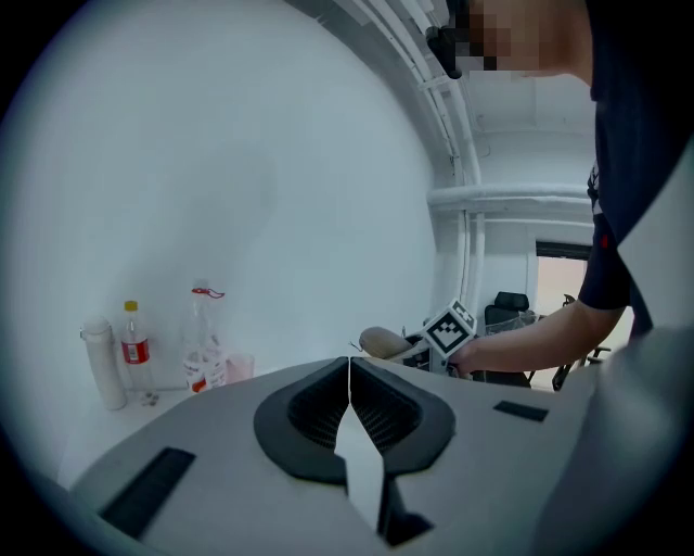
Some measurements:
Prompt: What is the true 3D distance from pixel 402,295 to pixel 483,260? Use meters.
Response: They're about 1.048 metres apart.

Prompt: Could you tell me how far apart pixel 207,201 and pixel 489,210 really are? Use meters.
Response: That's roughly 2.107 metres.

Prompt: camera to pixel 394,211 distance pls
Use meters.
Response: Roughly 0.984 metres from the viewpoint.

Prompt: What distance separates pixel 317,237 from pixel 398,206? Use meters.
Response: Somewhere around 0.724 metres.

